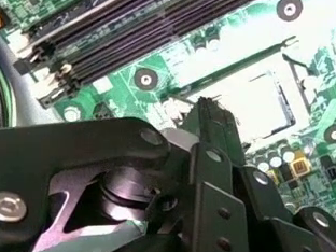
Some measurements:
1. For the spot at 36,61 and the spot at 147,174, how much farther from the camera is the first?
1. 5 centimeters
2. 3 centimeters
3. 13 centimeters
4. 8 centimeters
4
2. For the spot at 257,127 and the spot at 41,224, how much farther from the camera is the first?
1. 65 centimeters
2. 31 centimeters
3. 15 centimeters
3
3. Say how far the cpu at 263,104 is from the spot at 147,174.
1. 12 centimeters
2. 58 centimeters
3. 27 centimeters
1
